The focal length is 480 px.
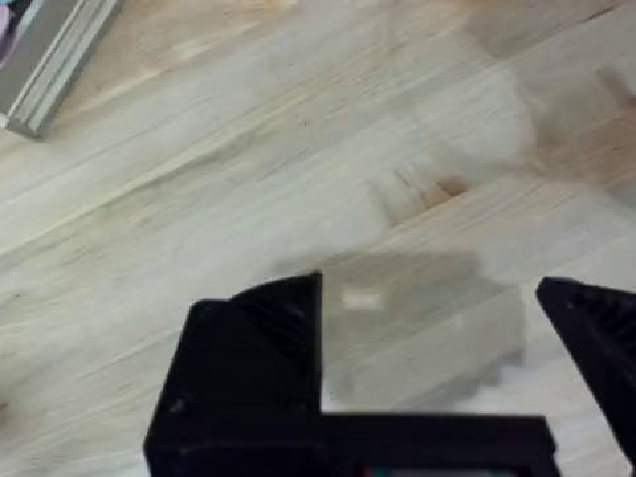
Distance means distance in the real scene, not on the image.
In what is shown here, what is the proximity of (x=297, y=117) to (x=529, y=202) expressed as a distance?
22.2 cm

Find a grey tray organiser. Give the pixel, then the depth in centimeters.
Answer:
[29,53], 46.1 centimeters

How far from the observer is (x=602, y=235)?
16.08 inches

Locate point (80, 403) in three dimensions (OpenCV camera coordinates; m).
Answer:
(-0.220, 0.153, 0.449)

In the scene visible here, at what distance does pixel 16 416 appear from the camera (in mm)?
455

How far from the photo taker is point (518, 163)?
423 mm

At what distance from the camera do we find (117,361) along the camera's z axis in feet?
1.473

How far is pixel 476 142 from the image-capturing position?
0.430 metres

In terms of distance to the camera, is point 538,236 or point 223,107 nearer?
point 538,236

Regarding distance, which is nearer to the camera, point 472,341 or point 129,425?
point 472,341

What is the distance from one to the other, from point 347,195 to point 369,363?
151 millimetres

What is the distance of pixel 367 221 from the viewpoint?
1.424ft

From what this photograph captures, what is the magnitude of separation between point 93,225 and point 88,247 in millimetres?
21

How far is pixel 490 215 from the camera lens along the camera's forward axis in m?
0.422

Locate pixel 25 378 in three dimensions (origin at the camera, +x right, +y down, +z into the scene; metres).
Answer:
(-0.276, 0.132, 0.458)

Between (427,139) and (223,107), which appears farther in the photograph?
(223,107)

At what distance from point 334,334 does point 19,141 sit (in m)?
0.371

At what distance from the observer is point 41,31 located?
0.460m
